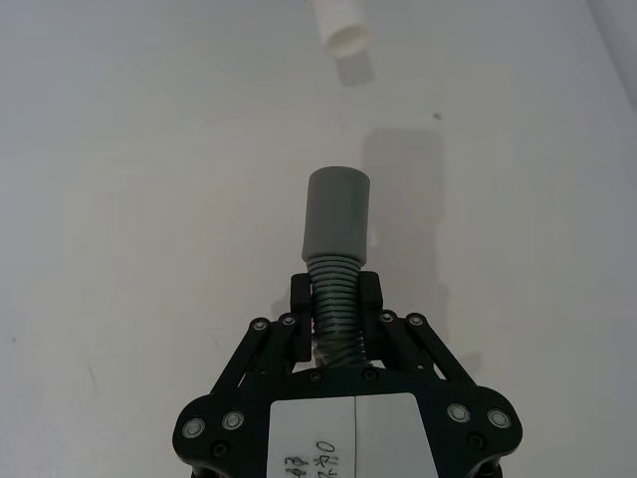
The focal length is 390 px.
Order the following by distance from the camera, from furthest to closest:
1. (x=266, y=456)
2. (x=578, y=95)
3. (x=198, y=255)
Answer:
1. (x=578, y=95)
2. (x=198, y=255)
3. (x=266, y=456)

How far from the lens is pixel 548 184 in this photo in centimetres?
22.3

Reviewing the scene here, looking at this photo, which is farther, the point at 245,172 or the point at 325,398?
the point at 245,172

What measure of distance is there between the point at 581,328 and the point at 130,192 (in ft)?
0.82

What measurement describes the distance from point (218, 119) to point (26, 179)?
0.10 meters

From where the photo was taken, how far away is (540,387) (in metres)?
0.20

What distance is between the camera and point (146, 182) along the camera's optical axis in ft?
0.68

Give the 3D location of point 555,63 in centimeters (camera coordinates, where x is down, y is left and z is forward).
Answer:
(-11.0, -14.7, 24.2)

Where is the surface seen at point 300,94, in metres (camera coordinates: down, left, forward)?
(-0.083, 0.012, 0.224)

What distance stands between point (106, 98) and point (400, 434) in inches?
8.74

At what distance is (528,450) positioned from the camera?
0.622 feet

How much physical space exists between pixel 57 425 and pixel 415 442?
17.0cm

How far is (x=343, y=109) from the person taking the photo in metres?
0.22

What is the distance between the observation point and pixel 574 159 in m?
0.23

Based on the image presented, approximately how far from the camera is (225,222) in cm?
20.6

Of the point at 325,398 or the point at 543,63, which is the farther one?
the point at 543,63

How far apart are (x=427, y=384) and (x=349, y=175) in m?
0.10

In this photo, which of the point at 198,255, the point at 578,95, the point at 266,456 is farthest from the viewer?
the point at 578,95

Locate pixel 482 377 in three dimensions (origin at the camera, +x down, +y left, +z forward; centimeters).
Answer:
(7.1, -8.2, 19.8)

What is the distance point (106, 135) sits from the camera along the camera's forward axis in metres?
0.21

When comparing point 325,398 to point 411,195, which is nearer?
point 325,398

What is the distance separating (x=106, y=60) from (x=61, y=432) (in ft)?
0.64

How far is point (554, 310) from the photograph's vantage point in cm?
20.7
